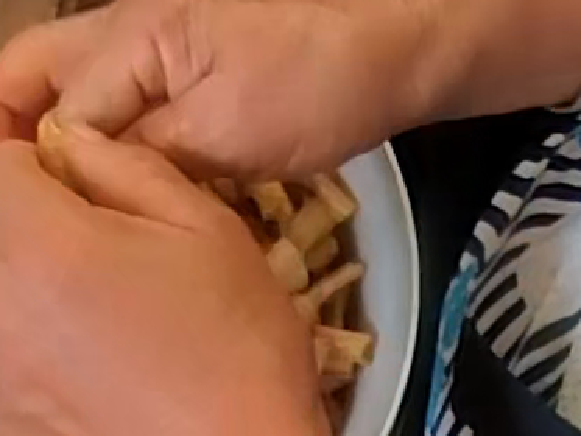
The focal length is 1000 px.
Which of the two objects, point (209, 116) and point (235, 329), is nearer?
point (235, 329)

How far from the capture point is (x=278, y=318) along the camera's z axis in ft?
0.81

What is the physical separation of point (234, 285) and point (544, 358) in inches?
4.51

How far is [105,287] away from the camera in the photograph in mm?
240

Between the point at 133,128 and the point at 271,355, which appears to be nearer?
the point at 271,355

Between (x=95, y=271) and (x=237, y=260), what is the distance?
36 millimetres

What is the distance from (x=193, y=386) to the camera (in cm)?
23.4

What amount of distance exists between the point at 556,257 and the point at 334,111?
0.10m

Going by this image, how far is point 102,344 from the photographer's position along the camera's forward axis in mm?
236

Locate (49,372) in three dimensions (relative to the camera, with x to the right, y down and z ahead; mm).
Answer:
(-59, 38, 240)

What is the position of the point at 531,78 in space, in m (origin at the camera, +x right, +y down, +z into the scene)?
(0.073, -0.042, 0.314)

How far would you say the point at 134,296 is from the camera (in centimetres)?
24.0

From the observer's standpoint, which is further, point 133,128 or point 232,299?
point 133,128

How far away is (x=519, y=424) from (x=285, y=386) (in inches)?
3.00

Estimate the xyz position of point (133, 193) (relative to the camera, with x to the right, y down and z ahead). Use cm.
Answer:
(-4.1, -0.6, 25.7)

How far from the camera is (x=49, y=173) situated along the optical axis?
10.35 inches

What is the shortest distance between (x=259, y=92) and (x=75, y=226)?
0.203ft

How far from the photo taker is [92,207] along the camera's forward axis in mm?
252

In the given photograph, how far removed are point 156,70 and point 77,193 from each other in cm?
4.4

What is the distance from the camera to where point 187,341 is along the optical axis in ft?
0.78

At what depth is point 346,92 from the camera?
0.27m
